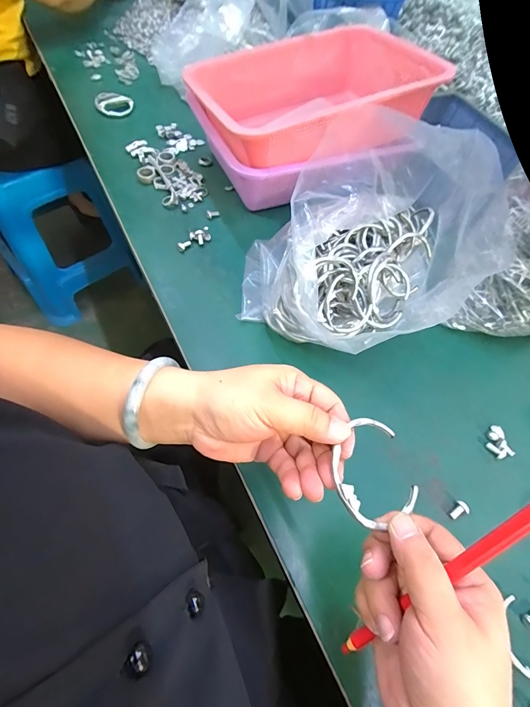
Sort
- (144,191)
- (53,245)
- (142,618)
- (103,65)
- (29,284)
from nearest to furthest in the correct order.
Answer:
(142,618) → (144,191) → (103,65) → (29,284) → (53,245)

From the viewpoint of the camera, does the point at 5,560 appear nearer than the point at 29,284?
Yes

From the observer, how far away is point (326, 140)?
413 millimetres

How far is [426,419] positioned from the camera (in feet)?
1.203

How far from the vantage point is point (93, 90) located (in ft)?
2.004

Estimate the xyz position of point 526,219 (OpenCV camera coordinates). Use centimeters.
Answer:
(25.3, -12.9, 33.0)

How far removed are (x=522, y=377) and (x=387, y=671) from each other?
351 mm

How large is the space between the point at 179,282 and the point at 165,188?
6.73 inches

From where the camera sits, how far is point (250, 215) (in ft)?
1.611

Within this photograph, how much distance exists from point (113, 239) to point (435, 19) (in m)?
1.038

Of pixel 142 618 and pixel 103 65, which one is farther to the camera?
pixel 103 65

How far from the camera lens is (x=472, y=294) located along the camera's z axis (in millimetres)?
391

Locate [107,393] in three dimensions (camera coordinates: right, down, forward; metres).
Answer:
(-0.110, 0.028, 0.239)

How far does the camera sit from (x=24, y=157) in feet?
2.600

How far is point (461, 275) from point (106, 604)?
42.2cm

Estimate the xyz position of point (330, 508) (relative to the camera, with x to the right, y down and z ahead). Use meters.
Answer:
(0.058, 0.137, 0.302)

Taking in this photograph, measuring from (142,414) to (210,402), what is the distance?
54 millimetres

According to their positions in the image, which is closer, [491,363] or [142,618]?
[142,618]

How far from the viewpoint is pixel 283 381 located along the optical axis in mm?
234

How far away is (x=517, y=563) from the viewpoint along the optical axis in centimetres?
30.1

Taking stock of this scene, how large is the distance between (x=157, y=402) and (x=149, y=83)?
2.281 feet

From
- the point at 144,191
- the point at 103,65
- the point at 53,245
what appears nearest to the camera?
the point at 144,191

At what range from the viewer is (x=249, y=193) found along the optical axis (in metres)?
0.460
